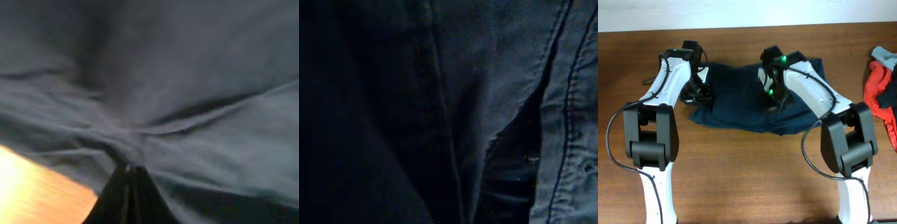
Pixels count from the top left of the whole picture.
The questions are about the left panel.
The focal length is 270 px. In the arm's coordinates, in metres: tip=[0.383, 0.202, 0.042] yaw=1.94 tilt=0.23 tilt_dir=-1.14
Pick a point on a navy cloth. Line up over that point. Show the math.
Navy cloth: at (197, 58)
Spot straight below the gripper: (153, 103)
Gap right in the picture: about 0.020 m
Gap up in the picture: about 0.028 m
Picture right, in the arm's axes = (cos(yaw), sin(yaw)) = (cos(1.94), sin(1.94)) = (-0.361, 0.933)
Picture up, in the arm's axes = (-sin(yaw), cos(yaw)) = (-0.933, -0.361)
Move = gap right * picture right + gap up * picture up = 0.020 * (-0.361, 0.933) + 0.028 * (-0.933, -0.361) = (-0.033, 0.009) m
Target = tip + move = (0.383, 0.202) + (-0.033, 0.009) = (0.350, 0.211) m
Distance to move = sqrt((-0.033)^2 + 0.009^2) = 0.034 m
Lined up already (within 0.02 m)? 0.034 >= 0.02, so no
